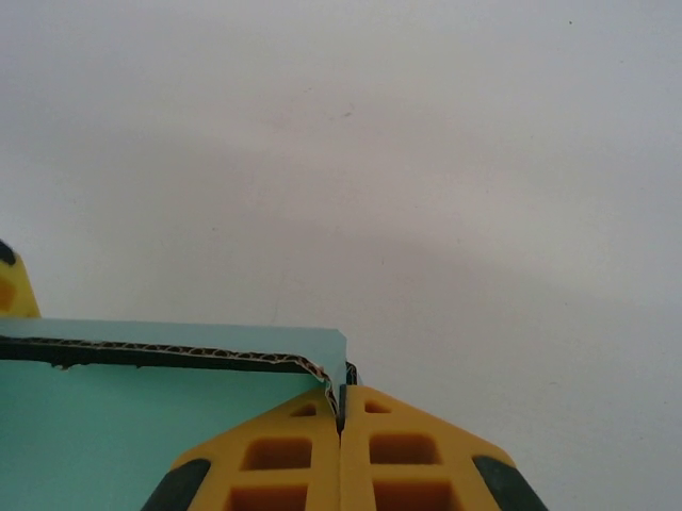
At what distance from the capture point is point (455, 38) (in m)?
0.301

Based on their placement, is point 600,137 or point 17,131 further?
point 17,131

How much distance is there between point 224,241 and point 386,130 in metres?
0.124

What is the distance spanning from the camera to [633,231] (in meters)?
0.221

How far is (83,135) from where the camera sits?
0.296 m

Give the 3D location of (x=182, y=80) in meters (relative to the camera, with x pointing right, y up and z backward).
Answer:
(-0.121, 0.132, -0.312)

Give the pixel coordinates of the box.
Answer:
(107,426)

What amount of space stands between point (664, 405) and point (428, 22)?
0.937 ft

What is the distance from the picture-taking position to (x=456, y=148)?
257mm

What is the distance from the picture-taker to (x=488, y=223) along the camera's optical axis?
232 mm

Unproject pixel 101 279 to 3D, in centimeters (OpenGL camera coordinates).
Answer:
(-14.1, -1.4, -24.1)

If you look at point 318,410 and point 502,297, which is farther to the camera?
point 502,297

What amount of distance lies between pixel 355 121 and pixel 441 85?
6.5 cm

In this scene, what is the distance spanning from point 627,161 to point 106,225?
316 mm

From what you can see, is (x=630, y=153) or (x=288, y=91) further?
(x=288, y=91)

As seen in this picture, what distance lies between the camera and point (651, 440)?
0.177 meters

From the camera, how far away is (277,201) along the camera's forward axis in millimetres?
253

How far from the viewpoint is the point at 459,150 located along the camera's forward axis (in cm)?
25.6
